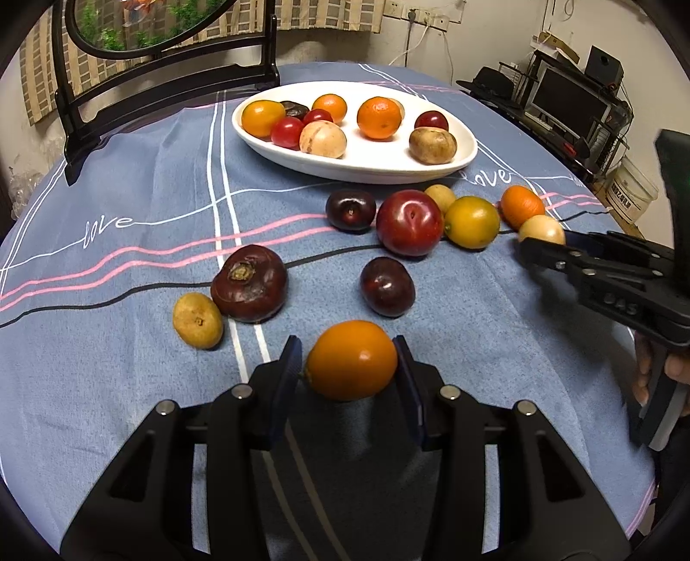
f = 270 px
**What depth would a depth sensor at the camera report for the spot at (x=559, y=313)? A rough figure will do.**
150 mm from the camera.

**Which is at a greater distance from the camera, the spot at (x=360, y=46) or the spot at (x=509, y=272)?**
That would be the spot at (x=360, y=46).

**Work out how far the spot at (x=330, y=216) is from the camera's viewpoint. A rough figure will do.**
Estimated at 164 mm.

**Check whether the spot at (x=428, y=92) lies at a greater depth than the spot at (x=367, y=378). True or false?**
true

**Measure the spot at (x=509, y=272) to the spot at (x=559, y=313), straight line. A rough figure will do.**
54 mm

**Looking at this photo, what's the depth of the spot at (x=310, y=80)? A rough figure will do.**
It's 367 mm away.

